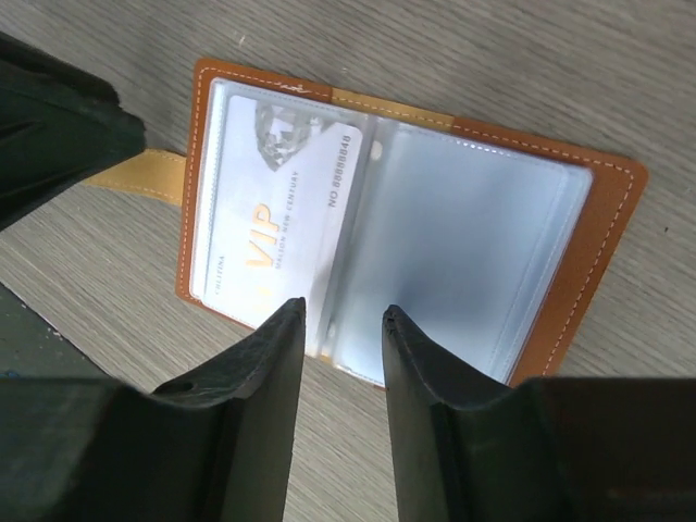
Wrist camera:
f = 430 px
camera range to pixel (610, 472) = 3.0 centimeters.
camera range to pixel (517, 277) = 13.2 centimeters.
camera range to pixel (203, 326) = 20.2 centimeters.
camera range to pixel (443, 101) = 13.6 centimeters.
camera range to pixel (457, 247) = 13.7 centimeters.
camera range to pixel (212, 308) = 18.8 centimeters.
